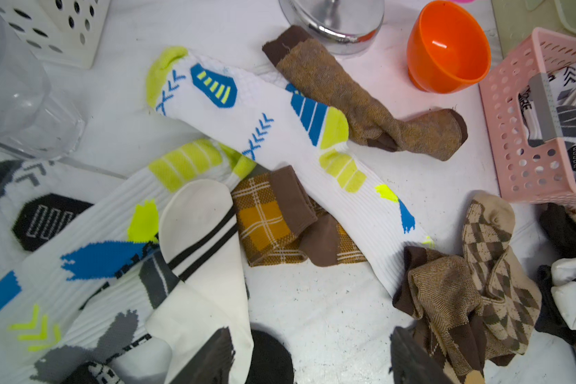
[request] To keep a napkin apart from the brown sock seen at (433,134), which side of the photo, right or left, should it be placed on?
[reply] left
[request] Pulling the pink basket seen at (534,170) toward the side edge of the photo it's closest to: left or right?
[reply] right
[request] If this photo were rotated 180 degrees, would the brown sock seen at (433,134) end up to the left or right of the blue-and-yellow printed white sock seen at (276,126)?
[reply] left
